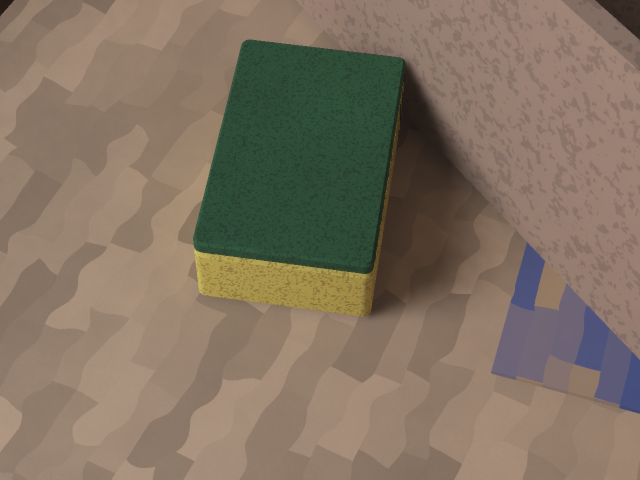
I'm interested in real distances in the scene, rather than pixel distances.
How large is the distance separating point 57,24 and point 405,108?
151 millimetres

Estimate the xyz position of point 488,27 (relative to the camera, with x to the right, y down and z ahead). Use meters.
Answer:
(0.056, -0.071, 0.472)

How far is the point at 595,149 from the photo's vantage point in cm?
45.3

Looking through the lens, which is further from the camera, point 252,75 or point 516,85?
point 252,75

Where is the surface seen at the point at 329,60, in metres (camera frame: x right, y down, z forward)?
(0.004, -0.068, 0.530)

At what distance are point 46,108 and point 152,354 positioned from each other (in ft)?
0.404

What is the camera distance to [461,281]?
1.691 feet

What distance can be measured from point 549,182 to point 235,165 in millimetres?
111

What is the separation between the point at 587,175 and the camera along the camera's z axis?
18.29 inches

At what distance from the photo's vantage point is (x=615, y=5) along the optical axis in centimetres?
58.9

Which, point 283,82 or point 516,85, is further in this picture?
point 283,82

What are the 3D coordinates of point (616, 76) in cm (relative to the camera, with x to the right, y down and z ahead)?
(8.9, -4.9, 42.3)

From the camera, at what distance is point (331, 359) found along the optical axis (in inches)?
19.54

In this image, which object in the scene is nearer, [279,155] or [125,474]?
[125,474]

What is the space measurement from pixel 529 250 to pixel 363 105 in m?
0.081

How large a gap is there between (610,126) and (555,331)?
0.092m

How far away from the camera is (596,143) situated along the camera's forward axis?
1.478 ft

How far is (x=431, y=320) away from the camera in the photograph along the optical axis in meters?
0.506

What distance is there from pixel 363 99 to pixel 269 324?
3.55 inches

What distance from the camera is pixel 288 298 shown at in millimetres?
502

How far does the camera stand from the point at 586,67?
1.425ft
